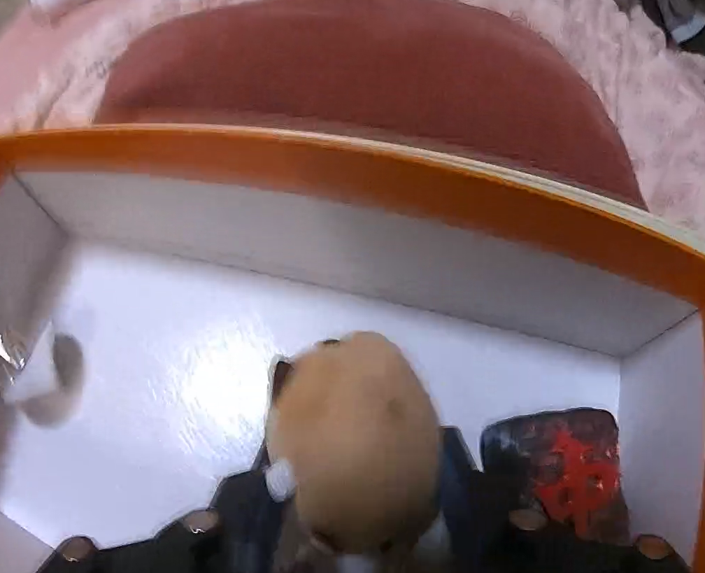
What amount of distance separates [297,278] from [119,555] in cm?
9.9

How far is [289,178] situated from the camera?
102 mm

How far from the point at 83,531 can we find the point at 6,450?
0.158 feet

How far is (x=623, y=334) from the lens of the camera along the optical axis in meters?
0.114

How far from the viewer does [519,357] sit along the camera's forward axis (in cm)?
13.1

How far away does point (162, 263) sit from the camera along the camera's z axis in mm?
148

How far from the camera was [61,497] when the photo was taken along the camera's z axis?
109 millimetres

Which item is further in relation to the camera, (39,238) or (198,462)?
(39,238)

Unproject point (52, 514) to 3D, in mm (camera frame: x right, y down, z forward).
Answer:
(-105, 75, 106)

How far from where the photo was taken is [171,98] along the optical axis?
7.68 inches

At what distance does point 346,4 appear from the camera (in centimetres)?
20.8

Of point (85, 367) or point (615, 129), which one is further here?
point (615, 129)

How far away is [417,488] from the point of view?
0.091 meters

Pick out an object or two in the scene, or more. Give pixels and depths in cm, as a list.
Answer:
- orange box (293, 161): 9.7 cm
- red character (566, 462): 9.2 cm
- tan plush toy (363, 441): 8.9 cm

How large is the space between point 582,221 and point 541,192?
0.040ft

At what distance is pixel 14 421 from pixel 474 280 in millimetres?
170

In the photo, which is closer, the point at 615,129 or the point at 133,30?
the point at 615,129

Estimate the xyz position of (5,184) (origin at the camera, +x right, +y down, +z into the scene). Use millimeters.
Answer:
(-124, -41, 115)
